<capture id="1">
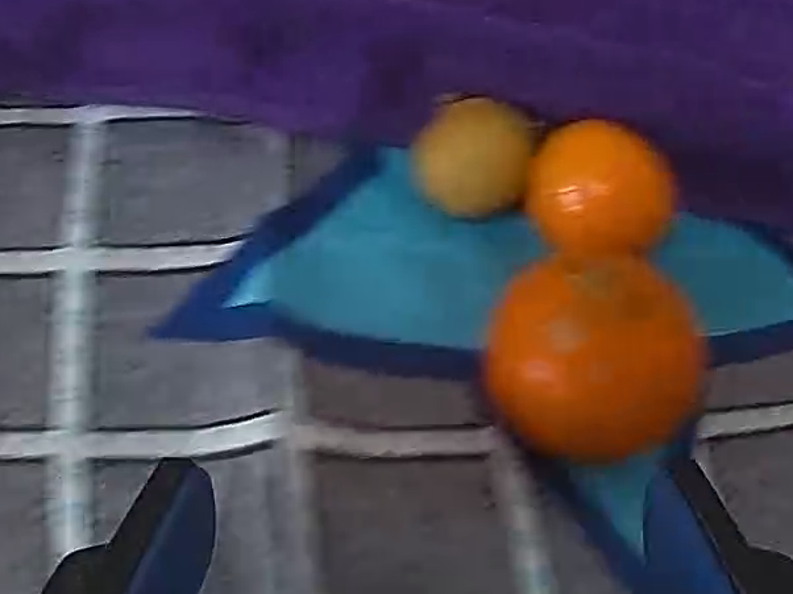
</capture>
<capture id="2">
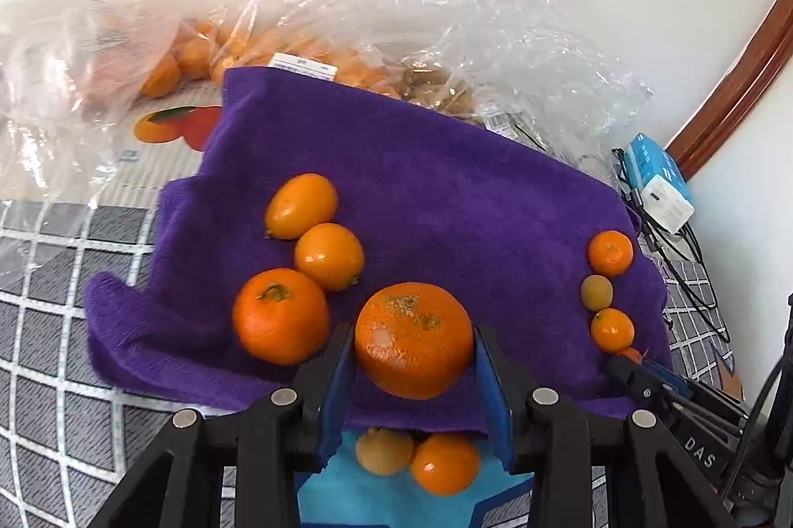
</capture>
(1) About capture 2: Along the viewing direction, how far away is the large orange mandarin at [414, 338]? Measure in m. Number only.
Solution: 0.097
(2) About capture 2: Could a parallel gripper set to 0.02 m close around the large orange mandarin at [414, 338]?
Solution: No.
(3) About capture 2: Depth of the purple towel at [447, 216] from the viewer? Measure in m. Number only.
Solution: 0.229
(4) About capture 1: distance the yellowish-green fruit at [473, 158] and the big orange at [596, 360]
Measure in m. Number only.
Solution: 0.052
